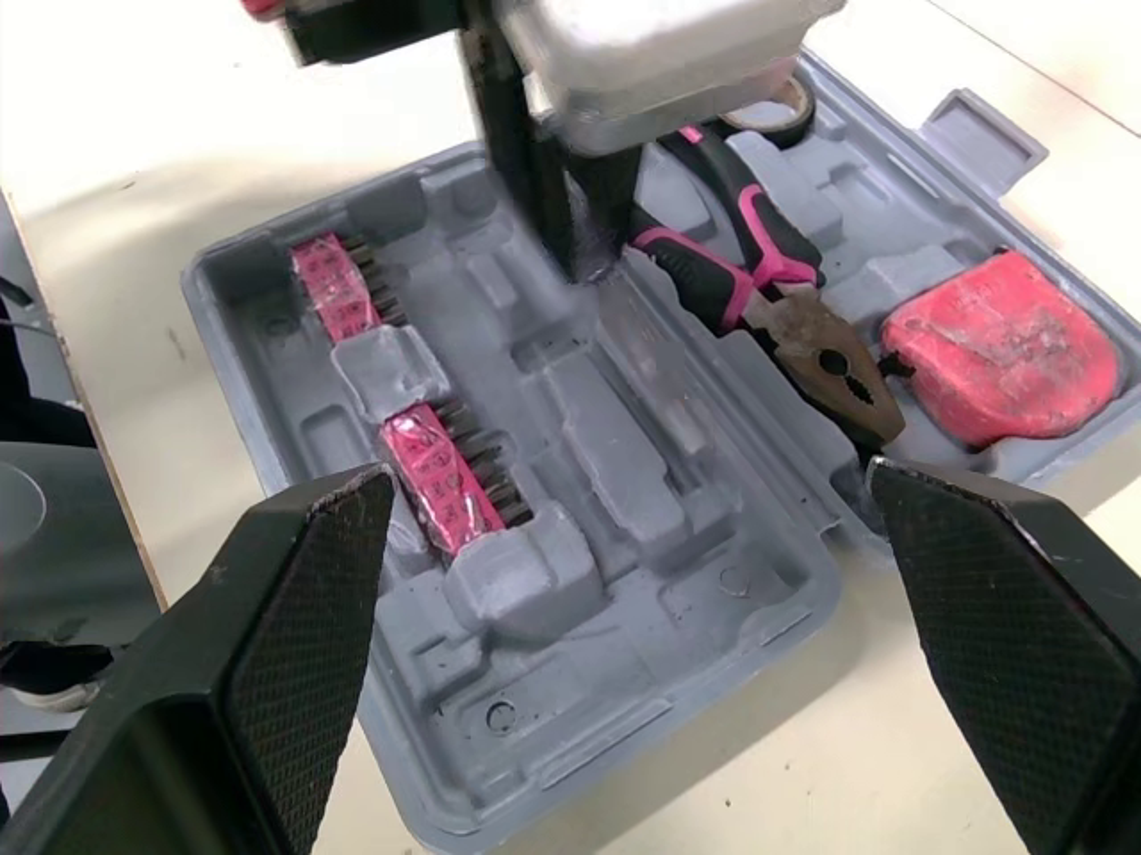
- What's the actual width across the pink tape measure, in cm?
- 5.9 cm
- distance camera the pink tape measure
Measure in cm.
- 20.4 cm
